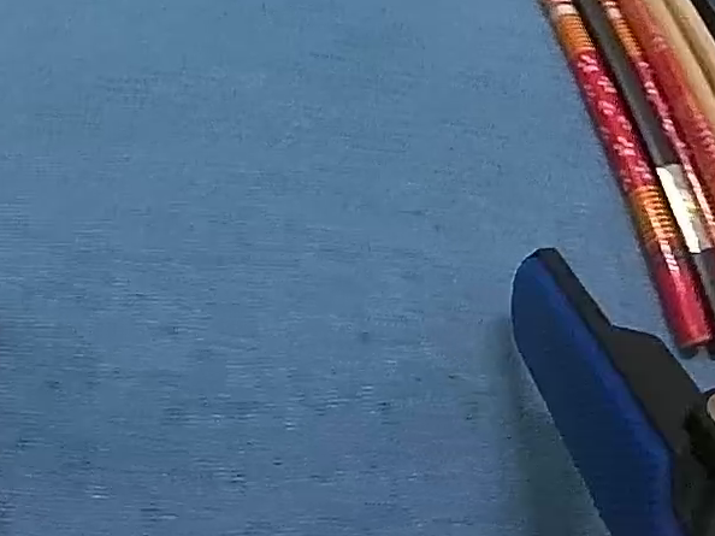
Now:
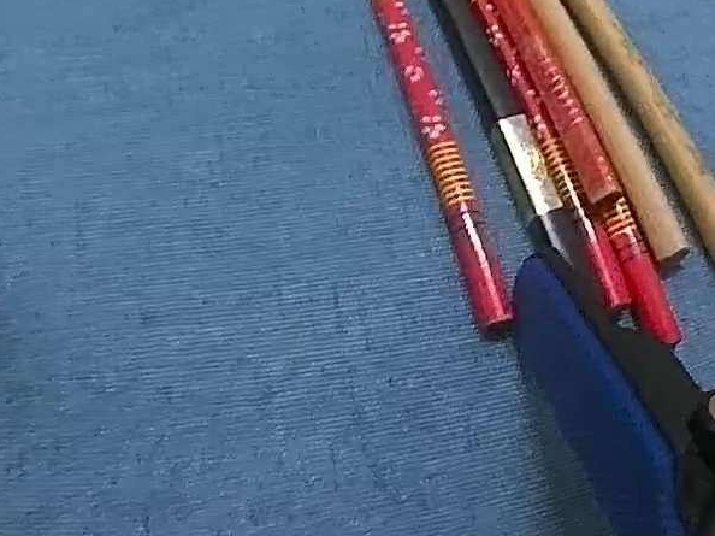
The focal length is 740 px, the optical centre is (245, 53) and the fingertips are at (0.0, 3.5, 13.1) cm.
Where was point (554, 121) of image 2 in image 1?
[702, 171]
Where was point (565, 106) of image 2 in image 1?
[712, 158]
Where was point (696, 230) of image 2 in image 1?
out of view
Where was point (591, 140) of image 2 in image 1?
out of view
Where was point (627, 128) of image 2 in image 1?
out of view
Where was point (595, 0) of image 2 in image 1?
out of view
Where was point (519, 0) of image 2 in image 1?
[672, 60]
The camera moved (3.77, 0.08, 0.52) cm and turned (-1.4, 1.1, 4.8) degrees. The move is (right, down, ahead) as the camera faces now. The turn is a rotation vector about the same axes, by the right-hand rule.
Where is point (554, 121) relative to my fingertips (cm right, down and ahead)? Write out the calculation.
In image 1: (702, 171)
Lens distortion: too large to triangulate
Depth by eye ≈ 13.0 cm
Right of the camera ≈ 5.8 cm
Down from the camera ≈ 1.3 cm
Offset = (right, down, depth) − fingertips = (5.8, 1.3, 13.0) − (0.0, 3.5, 13.1) = (5.8, -2.2, -0.1) cm
Would the fingertips close on that exact spot? no
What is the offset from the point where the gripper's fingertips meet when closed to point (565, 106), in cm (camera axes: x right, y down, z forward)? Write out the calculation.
In image 1: (712, 158)
Lens distortion: too large to triangulate
Depth by eye ≈ 13.0 cm
Right of the camera ≈ 6.0 cm
Down from the camera ≈ 1.0 cm
Offset = (right, down, depth) − fingertips = (6.0, 1.0, 13.0) − (0.0, 3.5, 13.1) = (6.0, -2.5, -0.1) cm
Would the fingertips close on that exact spot? no
